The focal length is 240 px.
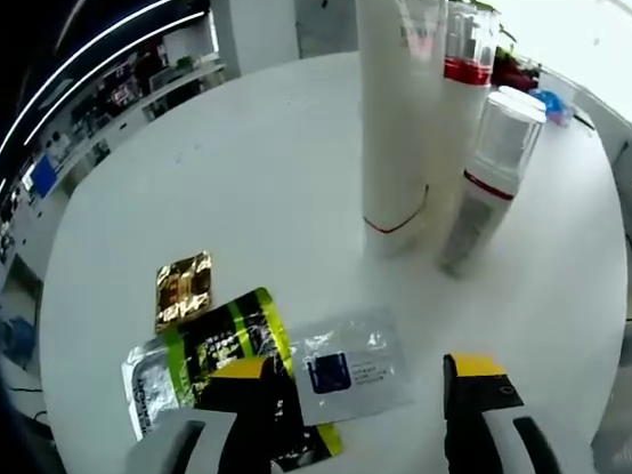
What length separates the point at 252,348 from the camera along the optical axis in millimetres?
138

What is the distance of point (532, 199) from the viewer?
18.5 cm

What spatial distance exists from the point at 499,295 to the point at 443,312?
0.160 ft

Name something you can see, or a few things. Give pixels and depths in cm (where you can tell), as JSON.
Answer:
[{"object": "green-and-black foil sachet", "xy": [209, 351], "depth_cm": 14.0}, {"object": "dark blue square", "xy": [342, 370], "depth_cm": 12.3}, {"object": "red band", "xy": [466, 77]}, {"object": "small gold foil packet", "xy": [183, 288], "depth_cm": 17.7}, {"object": "tall white tube", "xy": [400, 99], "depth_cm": 8.0}, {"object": "round white bench", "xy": [249, 168], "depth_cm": 27.3}]

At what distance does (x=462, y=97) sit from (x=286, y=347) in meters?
0.175

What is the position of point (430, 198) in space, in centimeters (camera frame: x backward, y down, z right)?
(-15.5, -2.8, 7.9)

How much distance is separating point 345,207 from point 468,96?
0.135 metres

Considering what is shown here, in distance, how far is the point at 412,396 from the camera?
10.6 cm

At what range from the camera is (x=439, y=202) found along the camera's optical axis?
155 mm

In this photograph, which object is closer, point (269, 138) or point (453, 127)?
point (453, 127)

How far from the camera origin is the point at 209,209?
23.7 centimetres

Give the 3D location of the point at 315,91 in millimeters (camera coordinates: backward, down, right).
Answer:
(-447, -307, -12)

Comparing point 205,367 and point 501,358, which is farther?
point 205,367

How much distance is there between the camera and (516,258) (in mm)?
147

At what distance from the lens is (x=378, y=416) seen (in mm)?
103

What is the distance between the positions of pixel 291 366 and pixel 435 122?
0.157 metres

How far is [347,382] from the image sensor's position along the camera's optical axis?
4.65 inches

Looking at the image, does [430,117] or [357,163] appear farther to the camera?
[357,163]
